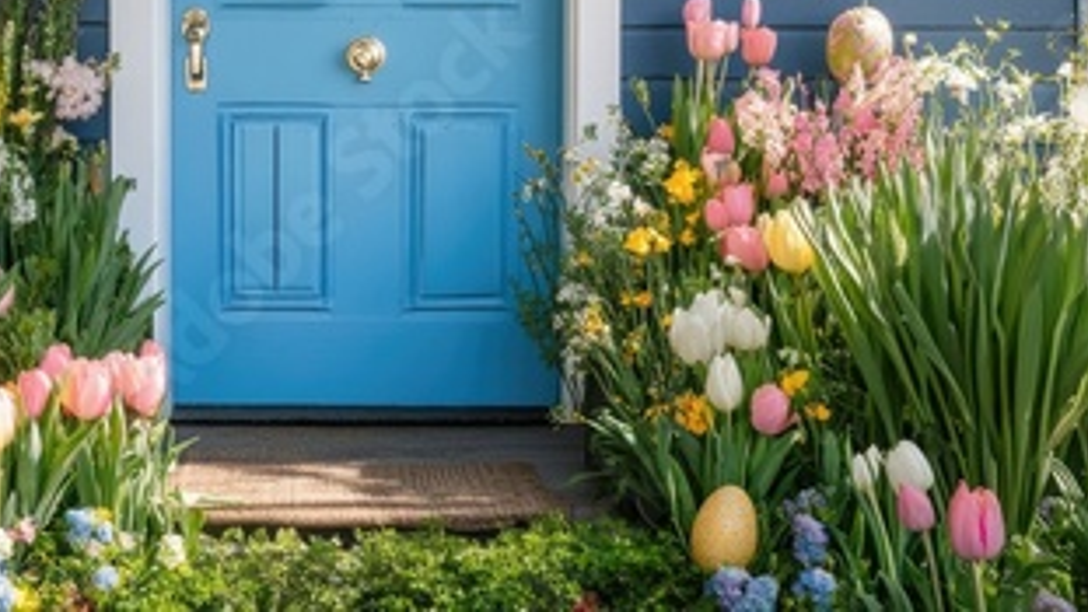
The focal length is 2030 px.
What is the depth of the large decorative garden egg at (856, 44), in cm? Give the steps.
Edges: (846, 9), (846, 84)
Real span: about 16.6 cm
Span in pixels = 84 - 9 = 75 px
Distance = focal length * real span / span in pixels = 2030 * 16.6 / 75 = 449.3 cm
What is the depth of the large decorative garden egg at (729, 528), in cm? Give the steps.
Edges: (724, 485), (724, 567)
Real span: about 13.0 cm
Span in pixels = 567 - 485 = 82 px
Distance = focal length * real span / span in pixels = 2030 * 13.0 / 82 = 321.8 cm
